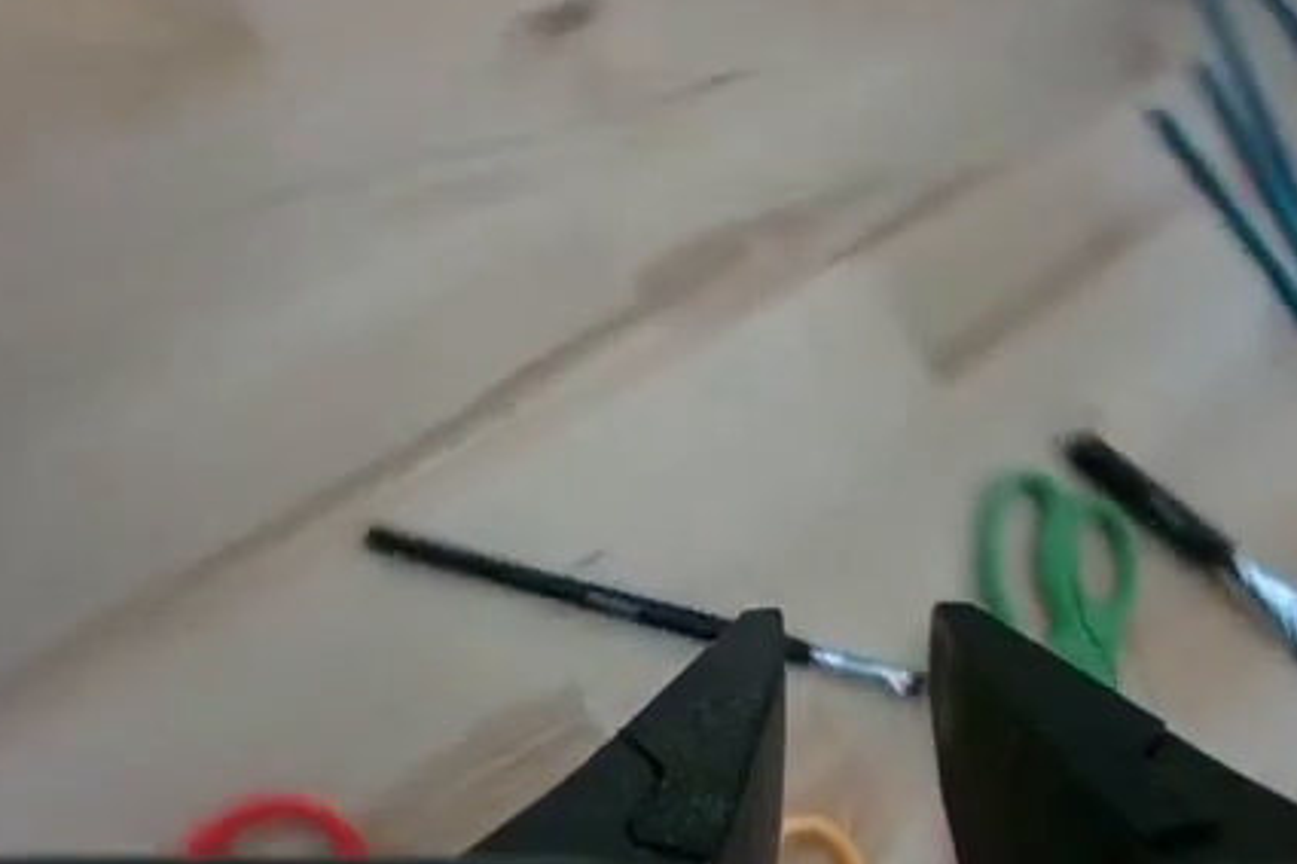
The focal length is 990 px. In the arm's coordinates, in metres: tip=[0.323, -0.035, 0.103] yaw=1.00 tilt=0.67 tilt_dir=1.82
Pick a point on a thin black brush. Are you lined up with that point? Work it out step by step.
Thin black brush: pixel (642, 609)
Going straight down, the gripper lands at: (551, 620)
Gap right in the image ≈ 0.021 m
Gap up in the image ≈ 0.003 m
Image right, in the arm's axes = (cos(yaw), sin(yaw)) = (cos(1.00), sin(1.00)) = (0.540, 0.841)
Image up, in the arm's axes = (-sin(yaw), cos(yaw)) = (-0.841, 0.540)
Move = gap right × image right + gap up × image up = 0.021 × (0.540, 0.841) + 0.003 × (-0.841, 0.540) = (0.009, 0.019) m
Goal = tip + move = (0.323, -0.035) + (0.009, 0.019) = (0.332, -0.016) m
Distance to move = √(0.009² + 0.019²) = 0.021 m
Lined up (within 0.02 m)? 0.021 ≥ 0.02, so no
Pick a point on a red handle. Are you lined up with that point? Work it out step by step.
Red handle: pixel (276, 828)
Going straight down, the gripper lands at: (551, 620)
Gap right in the image ≈ -0.052 m
Gap up in the image ≈ -0.038 m
Image right, in the arm's axes = (cos(yaw), sin(yaw)) = (cos(1.00), sin(1.00)) = (0.540, 0.841)
Image up, in the arm's axes = (-sin(yaw), cos(yaw)) = (-0.841, 0.540)
Move = gap right × image right + gap up × image up = -0.052 × (0.540, 0.841) + (-0.038) × (-0.841, 0.540) = (0.004, -0.064) m
Goal = tip + move = (0.323, -0.035) + (0.004, -0.064) = (0.327, -0.099) m
Distance to move = √(0.004² + (-0.064)²) = 0.064 m
Lined up (within 0.02 m)? 0.064 ≥ 0.02, so no
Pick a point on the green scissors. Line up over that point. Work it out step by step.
Green scissors: pixel (1057, 563)
Going straight down, the gripper lands at: (551, 620)
Gap right in the image ≈ 0.144 m
Gap up in the image ≈ 0.015 m
Image right, in the arm's axes = (cos(yaw), sin(yaw)) = (cos(1.00), sin(1.00)) = (0.540, 0.841)
Image up, in the arm's axes = (-sin(yaw), cos(yaw)) = (-0.841, 0.540)
Move = gap right × image right + gap up × image up = 0.144 × (0.540, 0.841) + 0.015 × (-0.841, 0.540) = (0.065, 0.129) m
Goal = tip + move = (0.323, -0.035) + (0.065, 0.129) = (0.388, 0.094) m
Distance to move = √(0.065² + 0.129²) = 0.144 m
Already lined up (within 0.02 m)? 0.144 ≥ 0.02, so no
